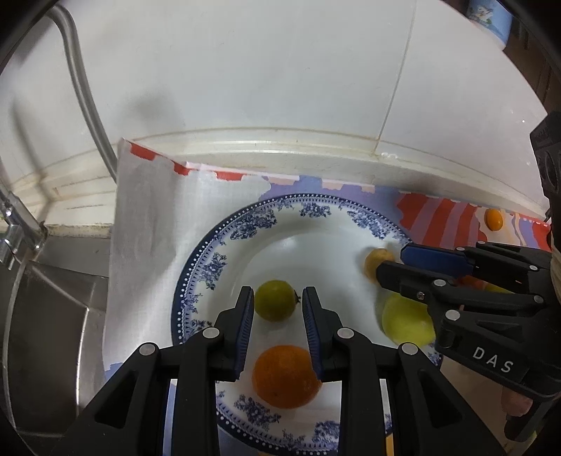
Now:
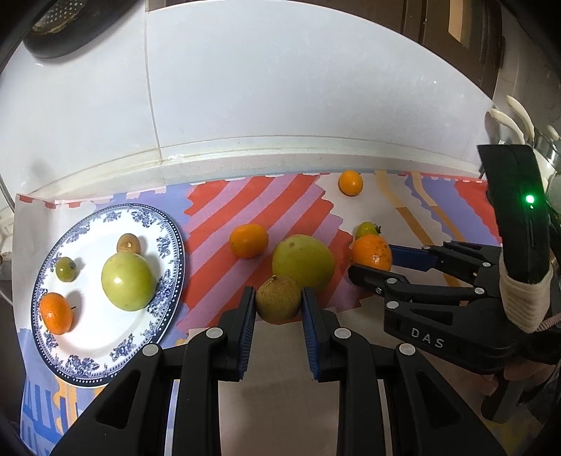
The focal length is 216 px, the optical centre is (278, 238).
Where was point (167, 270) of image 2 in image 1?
hidden
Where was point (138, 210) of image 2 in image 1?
[357, 211]
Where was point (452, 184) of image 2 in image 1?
[531, 225]
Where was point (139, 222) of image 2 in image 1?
[366, 228]
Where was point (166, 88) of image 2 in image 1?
[416, 83]
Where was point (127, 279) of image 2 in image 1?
hidden
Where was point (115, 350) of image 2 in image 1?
hidden
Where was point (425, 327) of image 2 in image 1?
on the gripper
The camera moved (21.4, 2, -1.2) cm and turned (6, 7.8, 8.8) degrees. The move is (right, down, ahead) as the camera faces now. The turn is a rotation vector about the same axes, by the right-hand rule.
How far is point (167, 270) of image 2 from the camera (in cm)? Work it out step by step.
In image 1: hidden, so can't triangulate
Estimated depth ≈ 17.2 cm
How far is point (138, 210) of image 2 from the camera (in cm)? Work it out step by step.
In image 1: (357, 211)
Lens distortion: too large to triangulate
Estimated depth ≈ 22.0 cm
